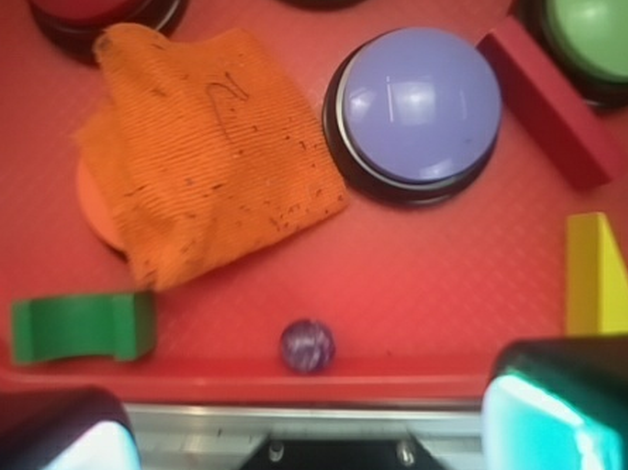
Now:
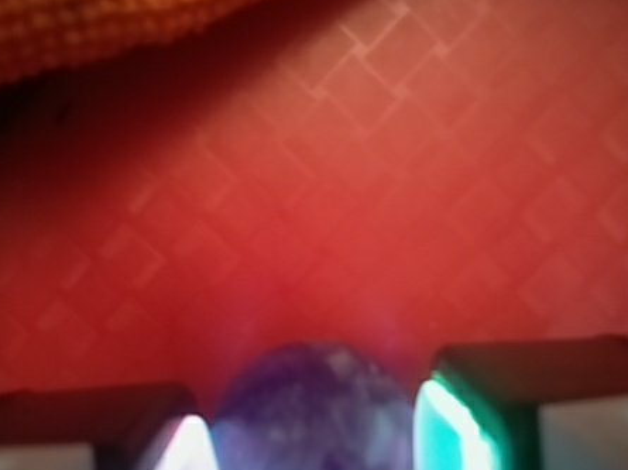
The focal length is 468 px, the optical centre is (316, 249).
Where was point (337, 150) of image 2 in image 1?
[317, 265]
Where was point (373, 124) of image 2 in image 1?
[327, 258]
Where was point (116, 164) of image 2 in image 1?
[253, 268]
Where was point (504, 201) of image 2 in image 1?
[366, 279]
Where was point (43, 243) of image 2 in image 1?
[230, 291]
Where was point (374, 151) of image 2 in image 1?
[327, 265]
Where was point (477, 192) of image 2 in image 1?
[358, 277]
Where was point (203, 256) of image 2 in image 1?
[278, 295]
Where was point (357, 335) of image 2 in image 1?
[323, 319]
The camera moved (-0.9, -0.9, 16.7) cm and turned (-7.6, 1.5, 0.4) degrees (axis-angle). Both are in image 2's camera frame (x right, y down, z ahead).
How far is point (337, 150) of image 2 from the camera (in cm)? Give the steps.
Match in image 1: (317, 265)
Lens distortion: small
Corrected for the turn = (317, 265) rotated by (7.6, -1.5, -0.4) degrees = (305, 203)
Shift in y = 203 − 150 = 53 px
Pixels from centre = 203 − 249 = -46 px
Depth = (focal length × move down − pixels from centre × move ahead) / shift = (468 × (-0.9) − (-46) × 16.7) / 53 = (-421.2 − (-768.2)) / 53 = 347 / 53 = 6.5 cm
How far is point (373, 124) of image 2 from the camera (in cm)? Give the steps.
Match in image 1: (327, 258)
Lens distortion: small
Corrected for the turn = (327, 258) rotated by (7.6, -1.5, -0.4) degrees = (315, 196)
Shift in y = 196 − 124 = 72 px
Pixels from centre = 196 − 249 = -53 px
Depth = (focal length × move down − pixels from centre × move ahead) / shift = (468 × (-0.9) − (-53) × 16.7) / 72 = (-421.2 − (-885.1)) / 72 = 463.9 / 72 = 6.4 cm
